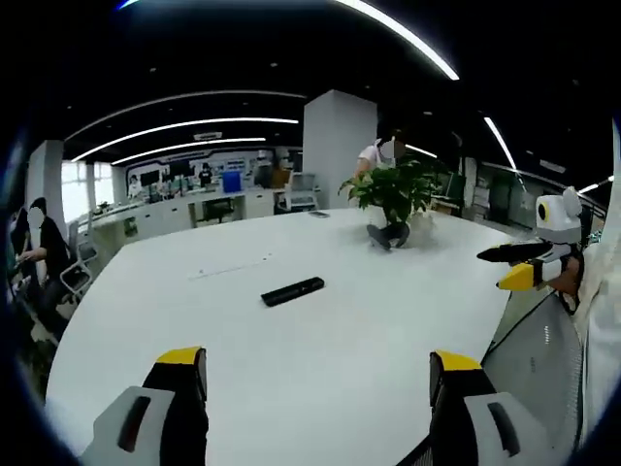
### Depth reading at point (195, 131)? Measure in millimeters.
3792 mm

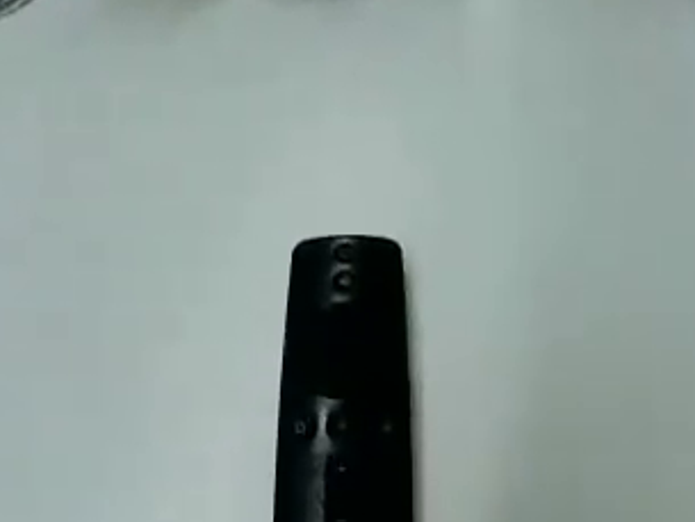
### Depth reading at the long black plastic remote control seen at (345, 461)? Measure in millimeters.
111 mm

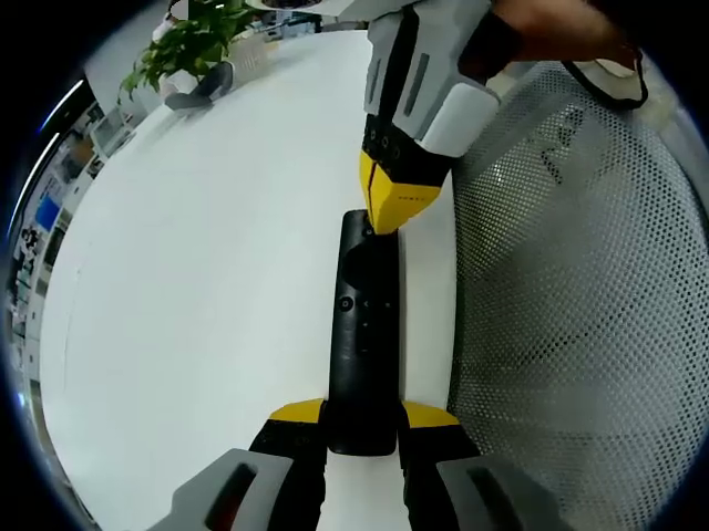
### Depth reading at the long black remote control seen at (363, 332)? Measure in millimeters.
118 mm

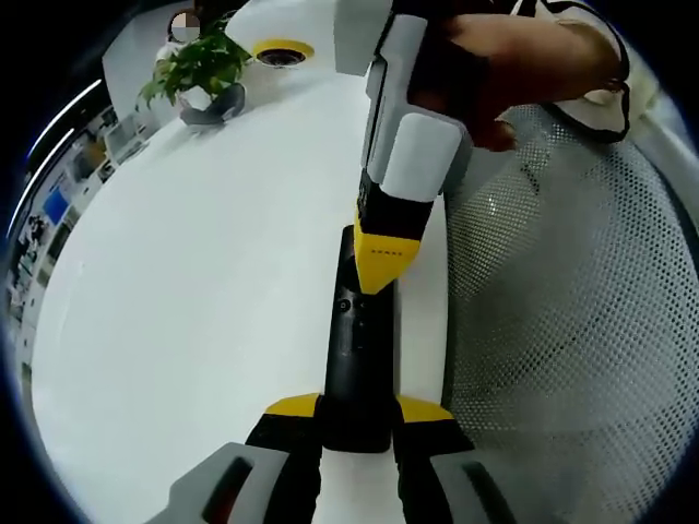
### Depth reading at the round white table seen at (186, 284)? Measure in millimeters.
165 mm

